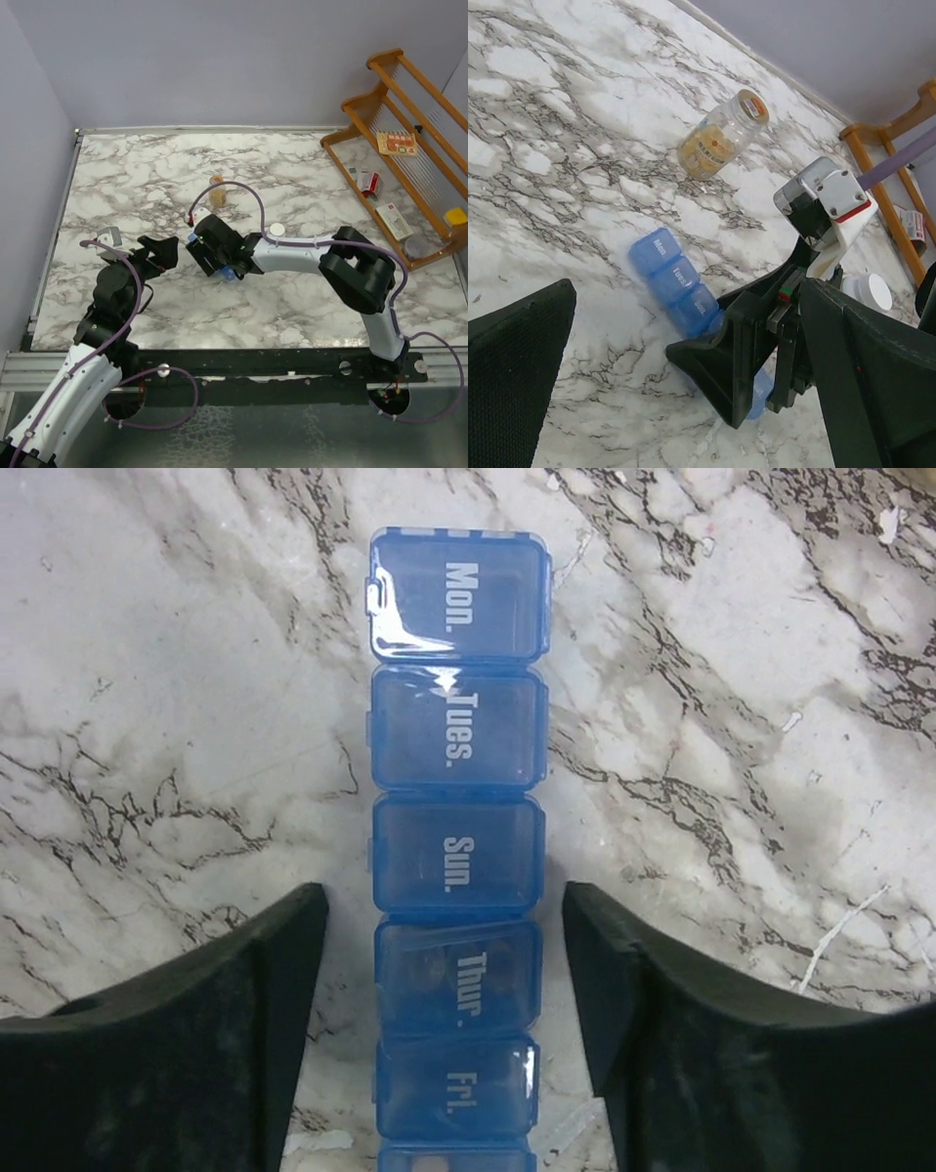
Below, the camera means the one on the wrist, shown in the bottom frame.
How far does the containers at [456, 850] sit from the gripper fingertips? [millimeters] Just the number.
22

